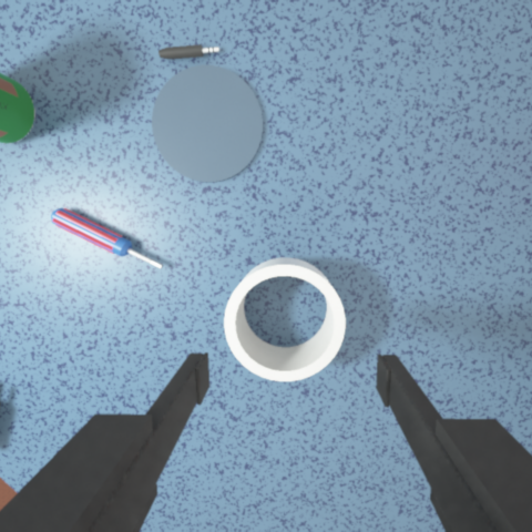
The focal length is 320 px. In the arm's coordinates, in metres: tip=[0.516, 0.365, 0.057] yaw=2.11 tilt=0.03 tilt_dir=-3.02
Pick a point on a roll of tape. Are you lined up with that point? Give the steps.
Roll of tape: pixel (284, 357)
Where the gripper would land: (290, 299)
Gap right in the image ~ -0.005 m
Gap up in the image ~ -0.046 m
Image right, in the arm's axes = (cos(yaw), sin(yaw)) = (cos(2.11), sin(2.11)) = (-0.513, 0.858)
Image up, in the arm's axes = (-sin(yaw), cos(yaw)) = (-0.858, -0.513)
Move = gap right * image right + gap up * image up = -0.005 * (-0.513, 0.858) + (-0.046) * (-0.858, -0.513) = (0.042, 0.019) m
Goal = tip + move = (0.516, 0.365) + (0.042, 0.019) = (0.558, 0.384) m
Length of the move = sqrt(0.042**2 + 0.019**2) = 0.046 m
Lined up (within 0.02 m)? 0.046 >= 0.02, so no
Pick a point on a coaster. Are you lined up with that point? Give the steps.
Coaster: pixel (207, 123)
Where the gripper would land: (290, 299)
Gap right in the image ~ -0.070 m
Gap up in the image ~ 0.152 m
Image right, in the arm's axes = (cos(yaw), sin(yaw)) = (cos(2.11), sin(2.11)) = (-0.513, 0.858)
Image up, in the arm's axes = (-sin(yaw), cos(yaw)) = (-0.858, -0.513)
Move = gap right * image right + gap up * image up = -0.070 * (-0.513, 0.858) + 0.152 * (-0.858, -0.513) = (-0.095, -0.138) m
Goal = tip + move = (0.516, 0.365) + (-0.095, -0.138) = (0.421, 0.227) m
Length of the move = sqrt((-0.095)**2 + (-0.138)**2) = 0.168 m
Lined up (within 0.02 m)? 0.168 >= 0.02, so no
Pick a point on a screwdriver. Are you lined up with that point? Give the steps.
Screwdriver: pixel (96, 234)
Where the gripper would land: (290, 299)
Gap right in the image ~ -0.164 m
Gap up in the image ~ 0.059 m
Image right, in the arm's axes = (cos(yaw), sin(yaw)) = (cos(2.11), sin(2.11)) = (-0.513, 0.858)
Image up, in the arm's axes = (-sin(yaw), cos(yaw)) = (-0.858, -0.513)
Move = gap right * image right + gap up * image up = -0.164 * (-0.513, 0.858) + 0.059 * (-0.858, -0.513) = (0.034, -0.171) m
Goal = tip + move = (0.516, 0.365) + (0.034, -0.171) = (0.550, 0.194) m
Length of the move = sqrt(0.034**2 + (-0.171)**2) = 0.174 m
Lined up (within 0.02 m)? 0.174 >= 0.02, so no
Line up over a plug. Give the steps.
Plug: pixel (185, 51)
Where the gripper would land: (290, 299)
Gap right in the image ~ -0.084 m
Gap up in the image ~ 0.206 m
Image right, in the arm's axes = (cos(yaw), sin(yaw)) = (cos(2.11), sin(2.11)) = (-0.513, 0.858)
Image up, in the arm's axes = (-sin(yaw), cos(yaw)) = (-0.858, -0.513)
Move = gap right * image right + gap up * image up = -0.084 * (-0.513, 0.858) + 0.206 * (-0.858, -0.513) = (-0.134, -0.178) m
Goal = tip + move = (0.516, 0.365) + (-0.134, -0.178) = (0.382, 0.187) m
Length of the move = sqrt((-0.134)**2 + (-0.178)**2) = 0.223 m
Lined up already (within 0.02 m)? 0.223 >= 0.02, so no
